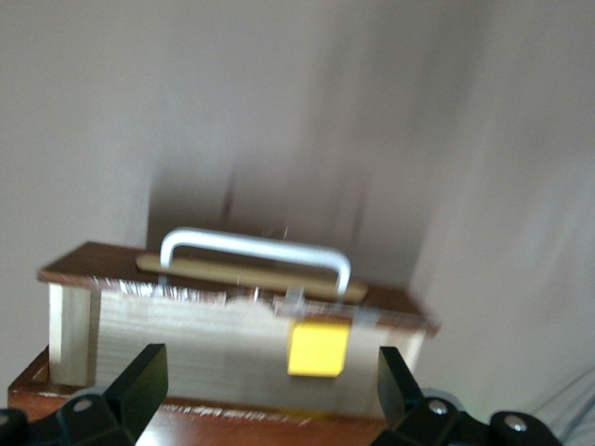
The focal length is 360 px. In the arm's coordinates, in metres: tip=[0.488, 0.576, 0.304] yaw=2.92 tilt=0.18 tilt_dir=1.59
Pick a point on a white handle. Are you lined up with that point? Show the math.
White handle: at (265, 248)
Going straight down, the gripper lands at: (278, 203)
Offset right in the image: about -0.011 m
Offset up in the image: about -0.007 m
Image right, in the arm's axes = (cos(yaw), sin(yaw)) = (cos(2.92), sin(2.92)) = (-0.976, 0.220)
Image up, in the arm's axes = (-sin(yaw), cos(yaw)) = (-0.220, -0.976)
Move = offset right * image right + offset up * image up = -0.011 * (-0.976, 0.220) + (-0.007) * (-0.220, -0.976) = (0.012, 0.004) m
New position = tip + move = (0.488, 0.576) + (0.012, 0.004) = (0.500, 0.580) m
Length of the move = sqrt(0.012^2 + 0.004^2) = 0.013 m
Lined up (within 0.02 m)? 0.013 < 0.02, so yes
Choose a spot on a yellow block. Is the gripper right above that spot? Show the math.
Yellow block: at (317, 343)
Going straight down, the gripper lands at: (278, 203)
Offset right in the image: about 0.036 m
Offset up in the image: about -0.108 m
Image right, in the arm's axes = (cos(yaw), sin(yaw)) = (cos(2.92), sin(2.92)) = (-0.976, 0.220)
Image up, in the arm's axes = (-sin(yaw), cos(yaw)) = (-0.220, -0.976)
Move = offset right * image right + offset up * image up = 0.036 * (-0.976, 0.220) + (-0.108) * (-0.220, -0.976) = (-0.011, 0.113) m
New position = tip + move = (0.488, 0.576) + (-0.011, 0.113) = (0.477, 0.689) m
Length of the move = sqrt((-0.011)^2 + 0.113^2) = 0.114 m
Lined up (within 0.02 m)? 0.114 >= 0.02, so no
